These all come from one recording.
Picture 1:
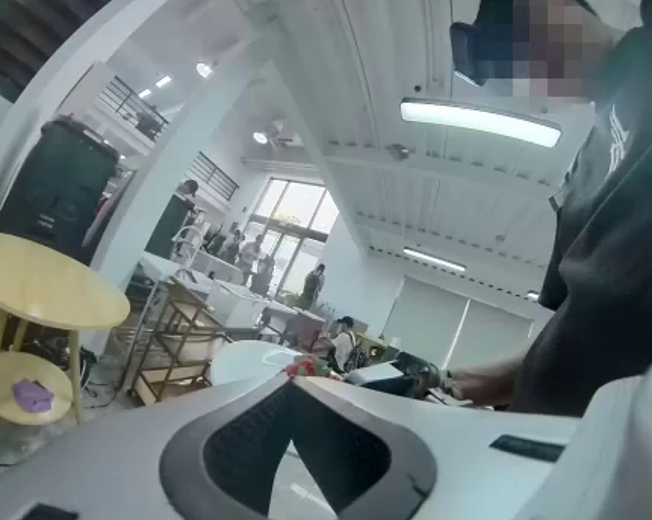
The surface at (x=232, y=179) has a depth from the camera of 18.5 ft.
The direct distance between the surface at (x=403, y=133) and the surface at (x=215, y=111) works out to 6.0 ft.
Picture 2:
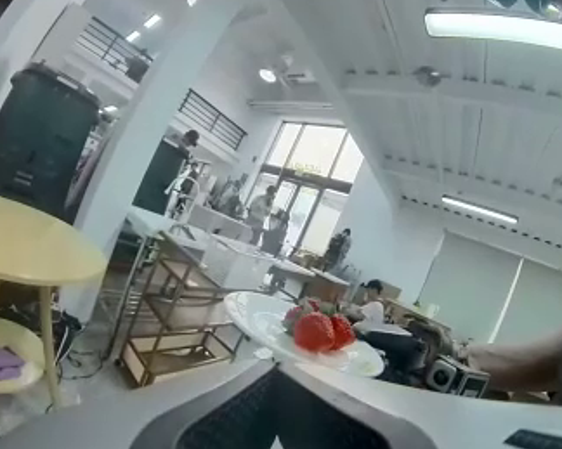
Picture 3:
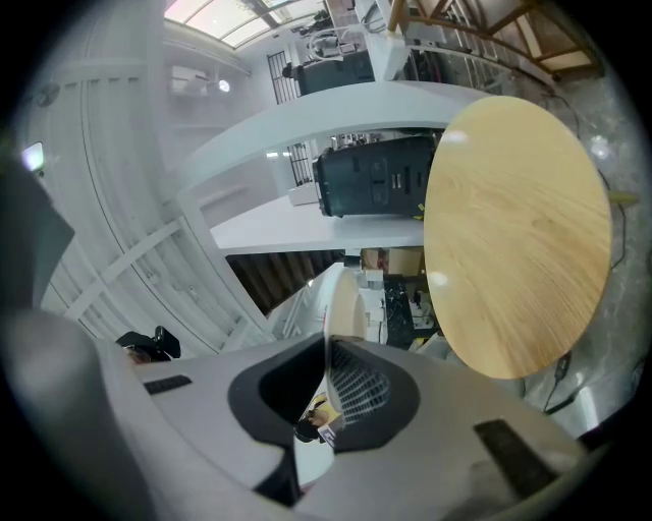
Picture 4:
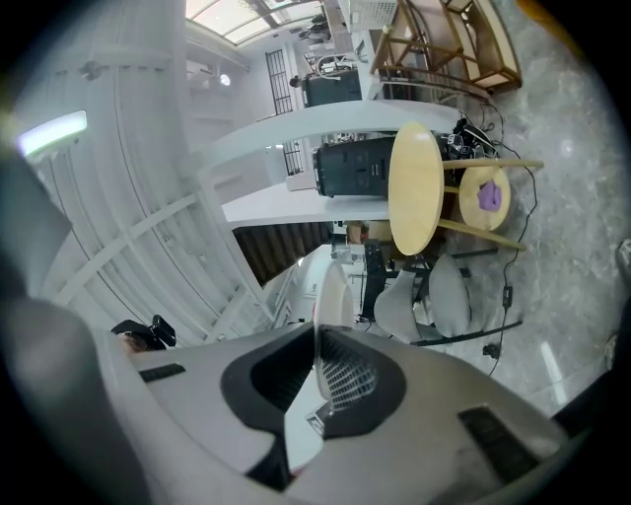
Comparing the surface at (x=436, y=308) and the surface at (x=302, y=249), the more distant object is the surface at (x=302, y=249).
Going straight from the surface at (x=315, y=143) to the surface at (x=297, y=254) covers 16.5 ft.
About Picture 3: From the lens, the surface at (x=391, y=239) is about 3.7 ft away.
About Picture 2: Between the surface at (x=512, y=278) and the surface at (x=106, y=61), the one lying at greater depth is the surface at (x=106, y=61).
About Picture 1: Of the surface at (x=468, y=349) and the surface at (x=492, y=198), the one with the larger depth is the surface at (x=468, y=349).
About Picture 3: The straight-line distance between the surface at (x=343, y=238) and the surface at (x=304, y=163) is 18.3 ft.
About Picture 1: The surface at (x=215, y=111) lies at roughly 4.0 ft from the camera.
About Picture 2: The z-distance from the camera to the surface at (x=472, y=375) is 0.7 ft.
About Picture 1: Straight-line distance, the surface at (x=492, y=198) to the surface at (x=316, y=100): 7.6 ft.
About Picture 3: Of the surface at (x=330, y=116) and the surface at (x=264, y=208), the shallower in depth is the surface at (x=330, y=116).
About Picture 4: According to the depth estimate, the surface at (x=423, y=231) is 1.4 ft from the camera.
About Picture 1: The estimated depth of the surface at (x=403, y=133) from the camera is 7.1 ft.
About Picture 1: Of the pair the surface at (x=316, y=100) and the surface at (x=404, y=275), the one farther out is the surface at (x=404, y=275).
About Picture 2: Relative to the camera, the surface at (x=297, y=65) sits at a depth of 16.8 ft.
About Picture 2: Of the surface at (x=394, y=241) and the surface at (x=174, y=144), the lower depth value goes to the surface at (x=174, y=144).
